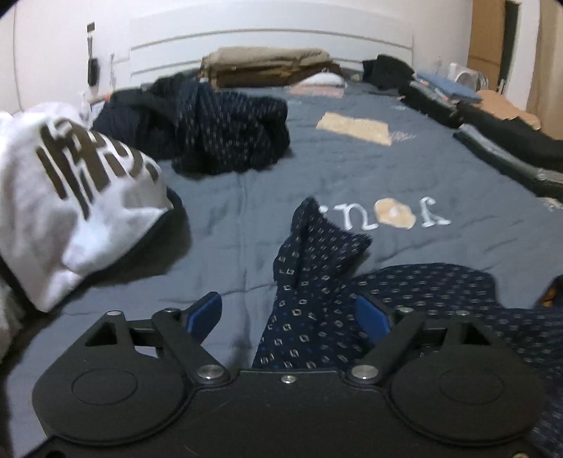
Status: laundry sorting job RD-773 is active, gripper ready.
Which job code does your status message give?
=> The status message gives the job code RD-773.
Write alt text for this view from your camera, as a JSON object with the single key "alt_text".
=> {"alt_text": "A robot gripper in front of a bed with a grey-blue cover, with clothes and folded fabrics scattered across it"}
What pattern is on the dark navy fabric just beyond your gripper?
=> Small, light-coloured spots
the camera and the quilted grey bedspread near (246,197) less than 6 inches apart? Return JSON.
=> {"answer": false}
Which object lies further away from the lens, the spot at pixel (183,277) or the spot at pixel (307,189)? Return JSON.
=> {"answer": "spot at pixel (307,189)"}
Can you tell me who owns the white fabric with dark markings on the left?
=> Can't tell who owns it
